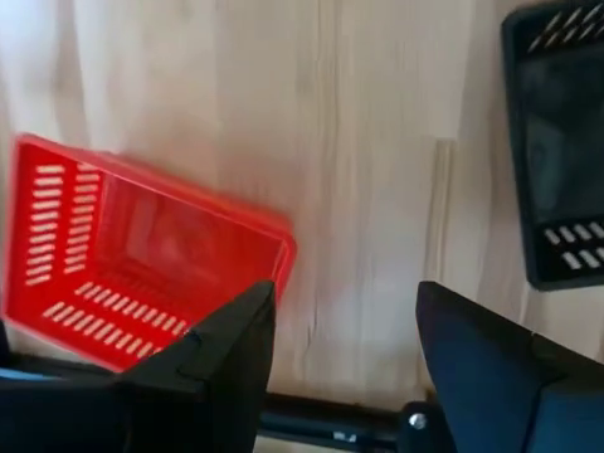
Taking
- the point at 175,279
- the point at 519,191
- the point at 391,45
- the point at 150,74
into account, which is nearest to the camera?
the point at 519,191

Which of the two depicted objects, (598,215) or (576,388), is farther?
(598,215)

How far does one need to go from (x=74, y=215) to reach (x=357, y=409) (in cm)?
22.0

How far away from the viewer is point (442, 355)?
0.089 meters

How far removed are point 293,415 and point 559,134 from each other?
23.2 cm

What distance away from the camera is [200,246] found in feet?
0.860

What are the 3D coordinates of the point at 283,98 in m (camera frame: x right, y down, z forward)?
(-0.010, -0.073, 0.234)

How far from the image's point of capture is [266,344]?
8.9cm

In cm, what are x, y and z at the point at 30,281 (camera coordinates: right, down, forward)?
(-16.2, 3.3, 24.8)

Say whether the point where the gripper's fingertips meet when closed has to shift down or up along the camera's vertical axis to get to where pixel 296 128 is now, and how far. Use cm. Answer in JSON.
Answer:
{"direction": "up", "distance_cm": 7.7}

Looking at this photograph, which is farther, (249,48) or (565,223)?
(249,48)

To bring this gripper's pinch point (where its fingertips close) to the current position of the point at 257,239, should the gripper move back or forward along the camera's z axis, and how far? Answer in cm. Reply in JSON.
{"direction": "forward", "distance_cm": 14.3}

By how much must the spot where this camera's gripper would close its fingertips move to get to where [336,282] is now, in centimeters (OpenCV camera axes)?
(0.8, 1.6, 15.0)

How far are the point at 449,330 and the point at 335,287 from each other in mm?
176

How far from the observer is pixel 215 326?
7.7 centimetres

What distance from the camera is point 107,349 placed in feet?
0.782

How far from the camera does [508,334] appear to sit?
73 millimetres

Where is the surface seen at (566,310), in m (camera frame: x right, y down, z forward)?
(0.155, 0.049, 0.230)

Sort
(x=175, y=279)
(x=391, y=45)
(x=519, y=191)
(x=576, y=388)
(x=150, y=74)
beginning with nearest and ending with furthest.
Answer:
(x=576, y=388) < (x=519, y=191) < (x=391, y=45) < (x=150, y=74) < (x=175, y=279)

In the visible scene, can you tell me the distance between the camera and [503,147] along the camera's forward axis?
21.6 centimetres

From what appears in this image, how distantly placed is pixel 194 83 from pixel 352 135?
9.8 cm

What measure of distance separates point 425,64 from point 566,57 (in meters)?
0.066

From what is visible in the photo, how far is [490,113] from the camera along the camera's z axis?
0.213 meters

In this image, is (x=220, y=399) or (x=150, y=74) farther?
(x=150, y=74)

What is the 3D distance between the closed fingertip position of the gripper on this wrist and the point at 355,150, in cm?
14.1

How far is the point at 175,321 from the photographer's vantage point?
0.265 m

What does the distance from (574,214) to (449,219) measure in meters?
0.062
